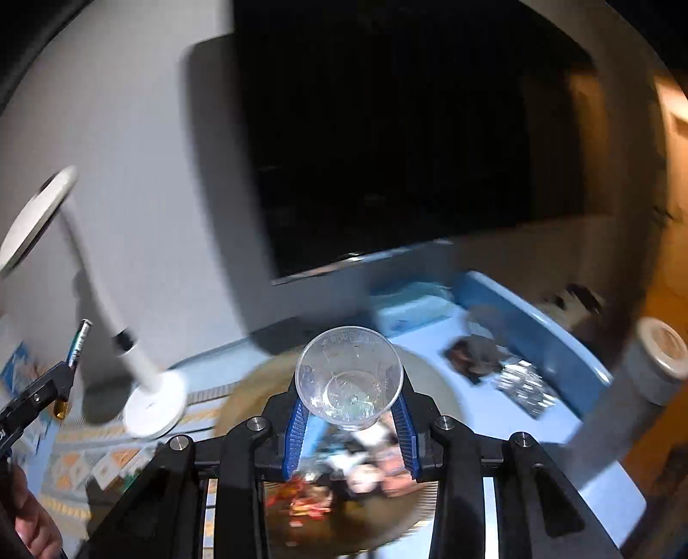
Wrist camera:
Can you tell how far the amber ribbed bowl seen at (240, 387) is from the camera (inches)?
Close to 11.8 in.

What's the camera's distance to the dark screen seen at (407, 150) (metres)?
Roughly 0.295 m from the viewpoint.

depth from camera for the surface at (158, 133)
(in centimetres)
The surface at (158, 133) sits about 26.1 cm away.

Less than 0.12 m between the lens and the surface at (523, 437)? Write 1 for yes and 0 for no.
1

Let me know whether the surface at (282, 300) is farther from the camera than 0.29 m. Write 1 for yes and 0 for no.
1

